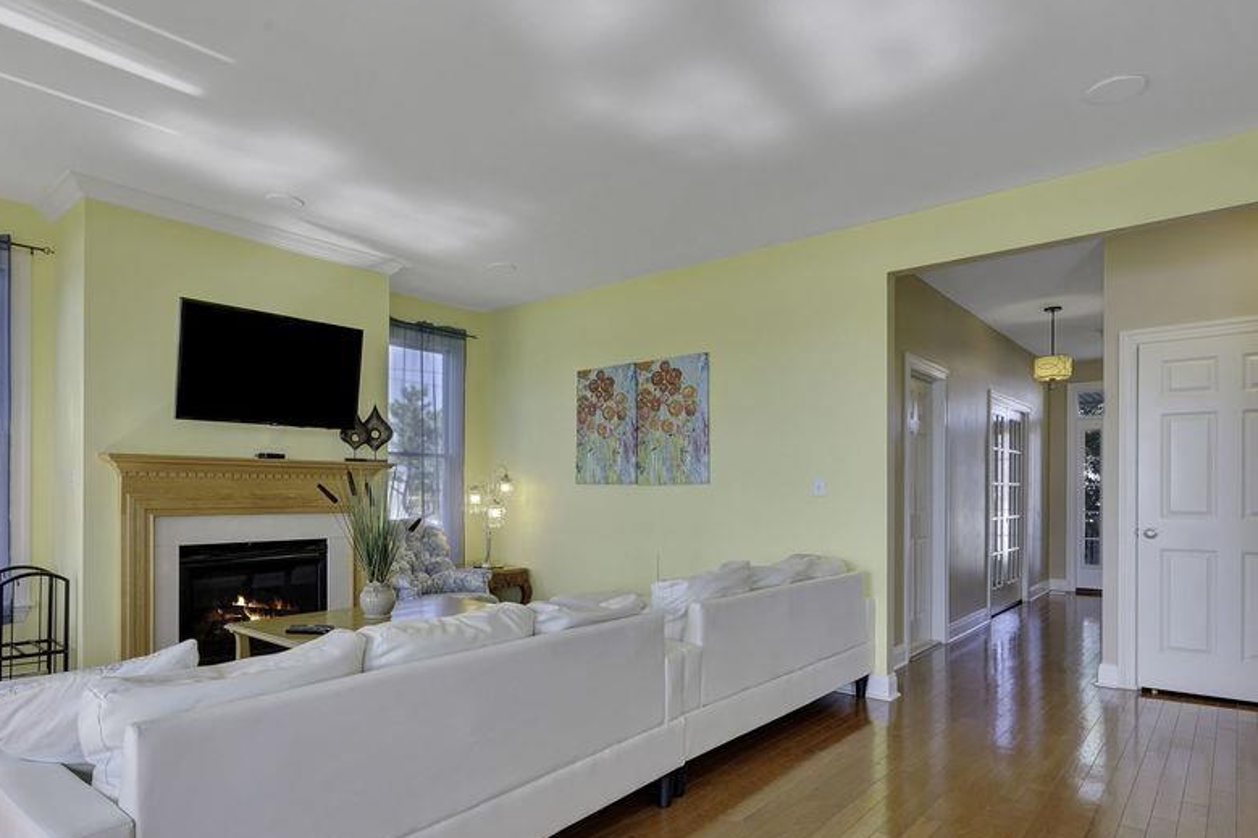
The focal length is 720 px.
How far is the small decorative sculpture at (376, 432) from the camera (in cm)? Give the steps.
Edge pixels: (374, 404), (382, 452)
True size ≈ 33.4 cm
Apparent size = √((382 - 374)² + (452 - 404)²) = 49 px
Distance = focal length · true size / apparent size = 720 · 33.4 / 49 = 490.8 cm
